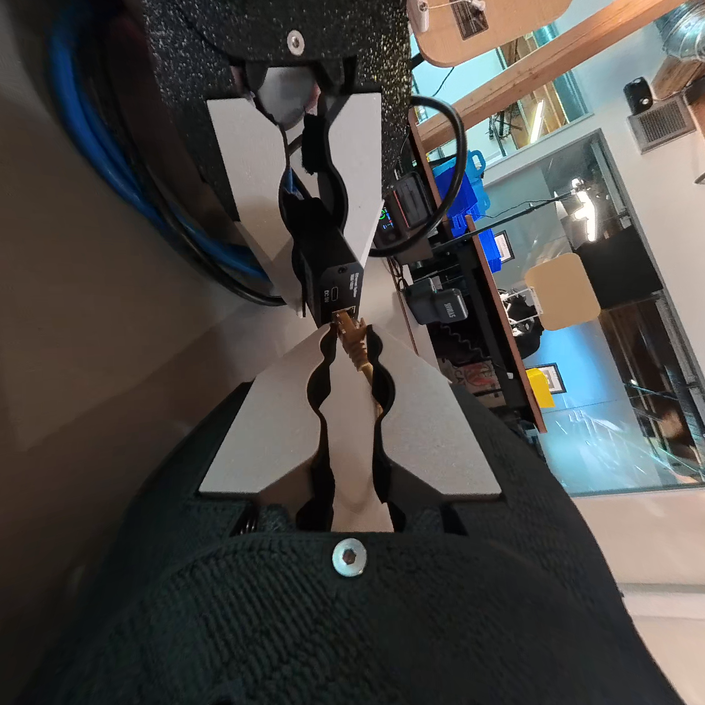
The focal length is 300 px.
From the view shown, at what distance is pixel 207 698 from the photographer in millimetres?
37

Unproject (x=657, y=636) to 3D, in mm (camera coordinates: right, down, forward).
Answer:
(3089, 2884, 2999)

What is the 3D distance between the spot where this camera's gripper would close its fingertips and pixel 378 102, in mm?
95

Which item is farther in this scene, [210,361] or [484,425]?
[210,361]

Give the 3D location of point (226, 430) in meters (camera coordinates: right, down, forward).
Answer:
(-0.034, 0.021, 0.079)

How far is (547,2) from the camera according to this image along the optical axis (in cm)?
43.6

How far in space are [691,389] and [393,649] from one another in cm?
440.4

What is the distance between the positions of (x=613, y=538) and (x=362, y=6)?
15.205 ft

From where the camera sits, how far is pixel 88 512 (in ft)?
0.265

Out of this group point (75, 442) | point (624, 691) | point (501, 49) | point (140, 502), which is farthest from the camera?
point (501, 49)

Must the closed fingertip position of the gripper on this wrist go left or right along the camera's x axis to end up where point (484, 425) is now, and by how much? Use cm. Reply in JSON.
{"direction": "right", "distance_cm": 3.6}

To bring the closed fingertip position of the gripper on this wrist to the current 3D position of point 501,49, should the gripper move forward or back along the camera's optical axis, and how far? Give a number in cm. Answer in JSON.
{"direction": "forward", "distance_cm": 352.8}

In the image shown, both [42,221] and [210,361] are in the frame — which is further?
[210,361]

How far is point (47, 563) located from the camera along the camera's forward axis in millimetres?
72

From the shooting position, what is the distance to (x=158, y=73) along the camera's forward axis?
95mm

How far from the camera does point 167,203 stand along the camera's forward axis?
0.387ft

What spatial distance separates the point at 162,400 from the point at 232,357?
39mm

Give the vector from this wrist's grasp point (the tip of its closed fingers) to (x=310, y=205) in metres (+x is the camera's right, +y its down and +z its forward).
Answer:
(-0.021, -0.060, -0.006)

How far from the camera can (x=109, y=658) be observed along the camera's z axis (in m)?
0.040

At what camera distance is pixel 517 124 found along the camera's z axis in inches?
141.63

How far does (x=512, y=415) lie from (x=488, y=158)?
10.293 ft

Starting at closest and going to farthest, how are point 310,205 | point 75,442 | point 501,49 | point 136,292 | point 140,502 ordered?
point 140,502 < point 75,442 < point 136,292 < point 310,205 < point 501,49

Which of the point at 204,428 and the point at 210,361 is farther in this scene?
the point at 210,361

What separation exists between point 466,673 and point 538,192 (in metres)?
4.411

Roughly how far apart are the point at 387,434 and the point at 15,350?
0.100 metres

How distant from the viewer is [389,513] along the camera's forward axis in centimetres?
23.6

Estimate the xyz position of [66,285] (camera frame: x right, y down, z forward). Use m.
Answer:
(-0.089, -0.021, 0.092)
